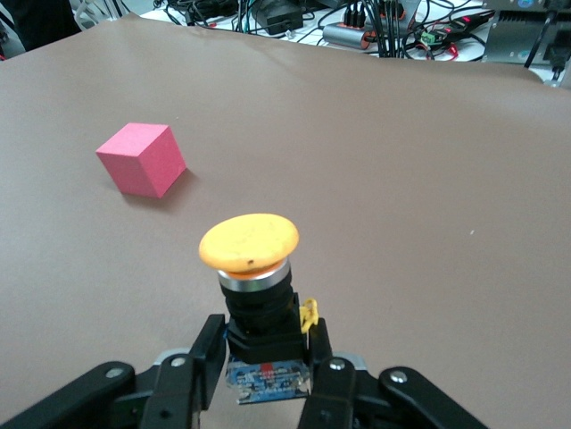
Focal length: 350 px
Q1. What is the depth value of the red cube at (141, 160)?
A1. Looks like 351 mm.

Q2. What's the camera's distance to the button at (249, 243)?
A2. I'd estimate 122 mm.

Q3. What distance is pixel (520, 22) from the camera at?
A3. Approximately 479 mm.

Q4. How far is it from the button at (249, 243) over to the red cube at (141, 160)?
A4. Roughly 275 mm.

